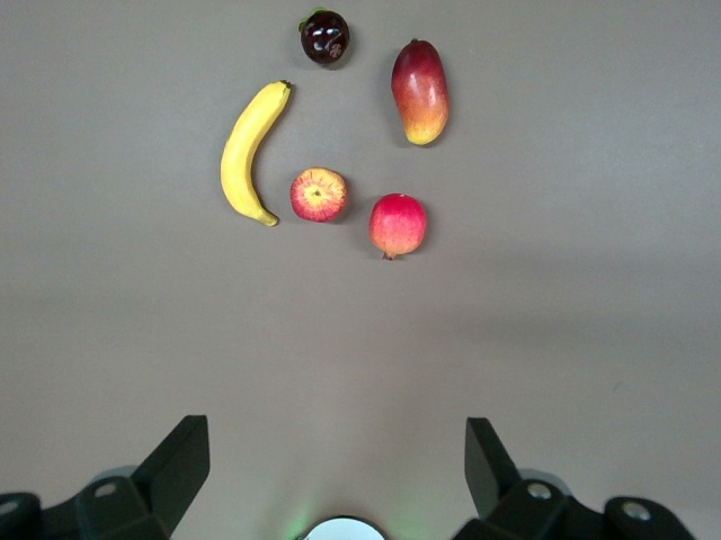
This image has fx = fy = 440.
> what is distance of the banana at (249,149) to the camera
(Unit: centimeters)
57.7 cm
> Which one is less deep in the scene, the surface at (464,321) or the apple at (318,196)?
the apple at (318,196)
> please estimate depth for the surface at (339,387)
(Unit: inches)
26.4 in
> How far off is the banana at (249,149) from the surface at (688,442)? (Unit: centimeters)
76.4 cm
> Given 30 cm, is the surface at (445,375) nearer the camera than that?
no
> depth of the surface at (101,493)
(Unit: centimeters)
10.2 cm
